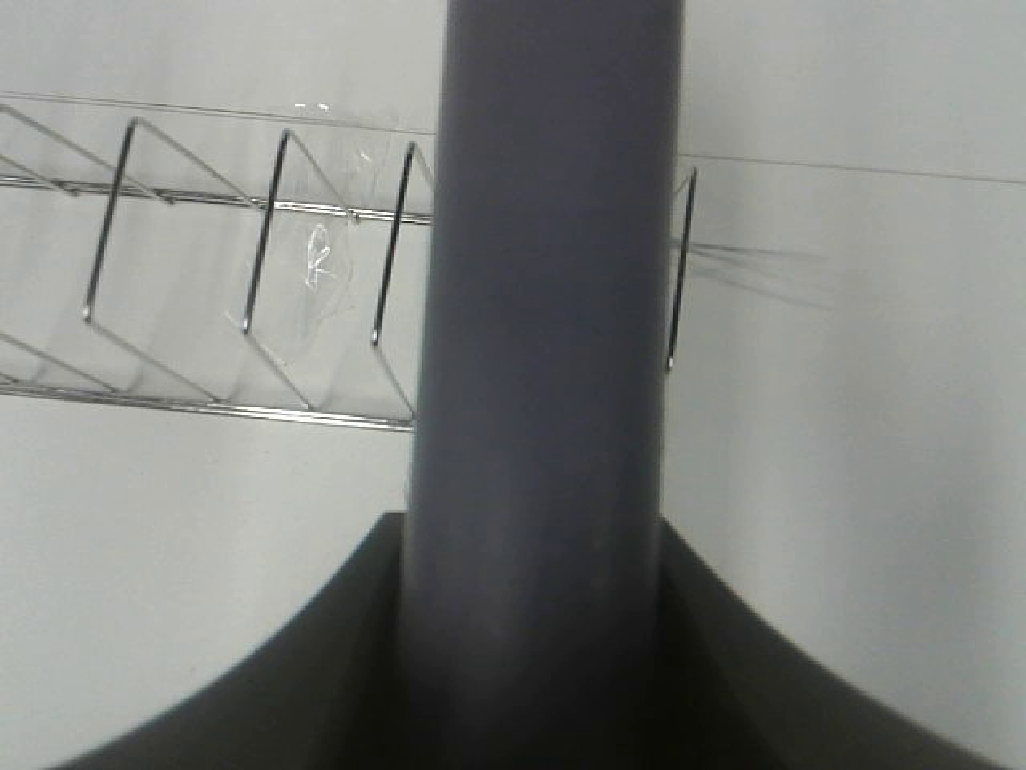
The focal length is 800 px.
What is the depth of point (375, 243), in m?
0.325
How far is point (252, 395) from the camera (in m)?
0.312
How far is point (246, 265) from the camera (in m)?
0.322
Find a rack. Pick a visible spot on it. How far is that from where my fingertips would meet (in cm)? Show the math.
Where the fingertips would meet: at (514, 565), depth ~ 12.0 cm
Rack: at (197, 397), depth ~ 31.2 cm
Ahead = object depth - fingertip depth = 31.2 - 12.0 = 19.2 cm
Right of the fingertips ~ -12.2 cm
Down from the fingertips ~ -1.6 cm
Total distance = sqrt(ahead**2 + right**2 + down**2) = sqrt(19.2**2 + (-12.2)**2 + (-1.6)**2) = 22.8 cm
